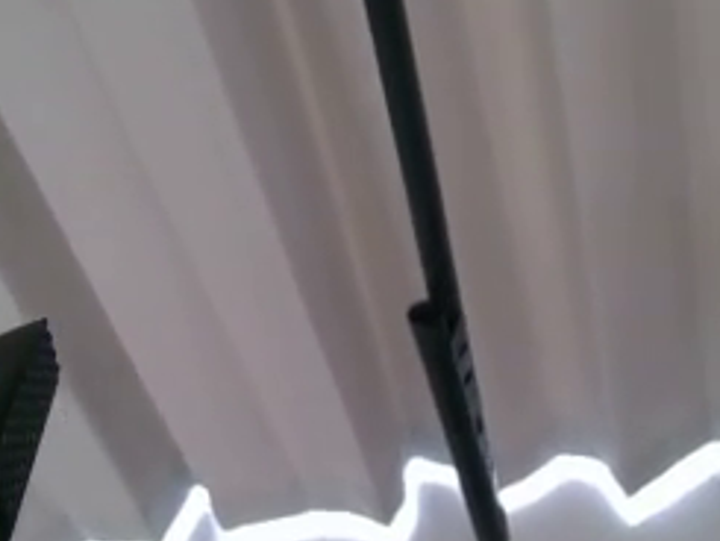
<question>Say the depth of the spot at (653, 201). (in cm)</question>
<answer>111.8</answer>
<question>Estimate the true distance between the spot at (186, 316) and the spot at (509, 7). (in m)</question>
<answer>0.532</answer>
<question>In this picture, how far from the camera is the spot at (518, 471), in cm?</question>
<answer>134.9</answer>
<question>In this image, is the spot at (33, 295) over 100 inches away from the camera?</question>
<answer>no</answer>
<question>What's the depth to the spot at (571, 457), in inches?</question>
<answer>52.6</answer>
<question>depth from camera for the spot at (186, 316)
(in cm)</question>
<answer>120.1</answer>
